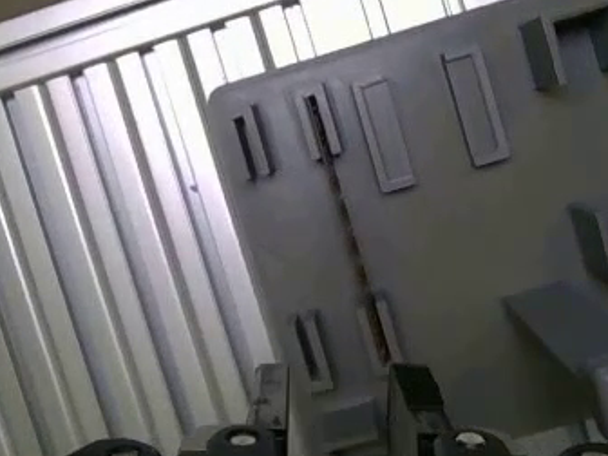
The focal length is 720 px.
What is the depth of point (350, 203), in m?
0.364
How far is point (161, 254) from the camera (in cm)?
38.1
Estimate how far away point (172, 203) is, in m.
0.379
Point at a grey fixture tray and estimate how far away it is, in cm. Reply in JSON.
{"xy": [522, 241], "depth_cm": 35.9}
